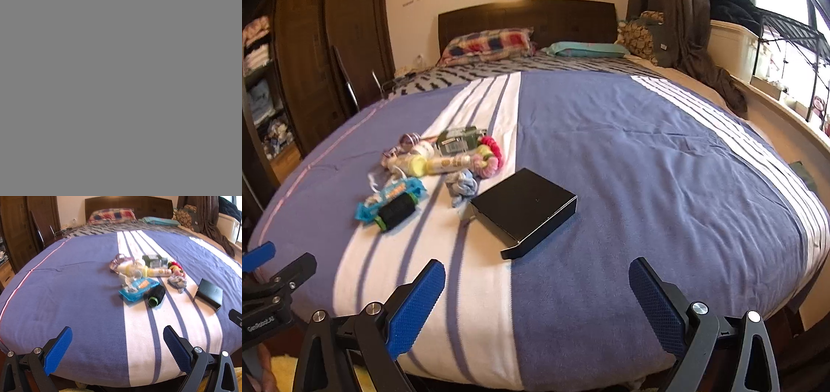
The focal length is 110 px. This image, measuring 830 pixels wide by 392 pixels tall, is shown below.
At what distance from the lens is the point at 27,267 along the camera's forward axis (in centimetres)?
39.3

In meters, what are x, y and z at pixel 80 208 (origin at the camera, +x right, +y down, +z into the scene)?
(-0.688, -1.465, 1.389)

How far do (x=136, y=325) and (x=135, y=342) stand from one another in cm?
3.0

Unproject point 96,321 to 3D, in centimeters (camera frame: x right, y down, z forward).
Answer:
(-4.3, 4.9, 19.0)

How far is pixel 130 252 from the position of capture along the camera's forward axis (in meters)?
0.429

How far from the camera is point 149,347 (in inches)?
6.02

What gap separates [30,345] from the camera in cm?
15.3

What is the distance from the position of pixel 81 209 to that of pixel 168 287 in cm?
199.3

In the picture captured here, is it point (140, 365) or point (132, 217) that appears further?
point (132, 217)

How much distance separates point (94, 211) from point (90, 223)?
41.4 cm

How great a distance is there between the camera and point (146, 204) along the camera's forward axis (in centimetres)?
133.4

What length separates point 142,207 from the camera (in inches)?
53.99

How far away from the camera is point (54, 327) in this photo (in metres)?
0.182

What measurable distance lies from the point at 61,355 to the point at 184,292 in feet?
0.863

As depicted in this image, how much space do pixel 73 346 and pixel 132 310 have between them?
12.5cm

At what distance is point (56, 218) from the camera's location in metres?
1.398

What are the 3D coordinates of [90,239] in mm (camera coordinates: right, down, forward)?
(-200, -358, 645)

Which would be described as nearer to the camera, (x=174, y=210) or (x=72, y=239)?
(x=72, y=239)

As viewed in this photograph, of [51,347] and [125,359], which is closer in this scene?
[51,347]

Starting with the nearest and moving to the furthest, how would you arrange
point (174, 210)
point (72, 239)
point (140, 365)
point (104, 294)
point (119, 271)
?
point (140, 365), point (104, 294), point (119, 271), point (72, 239), point (174, 210)

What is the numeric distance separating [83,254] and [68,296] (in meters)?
0.265

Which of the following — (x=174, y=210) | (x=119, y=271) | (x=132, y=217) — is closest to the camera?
(x=119, y=271)

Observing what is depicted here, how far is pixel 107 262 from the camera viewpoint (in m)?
0.362
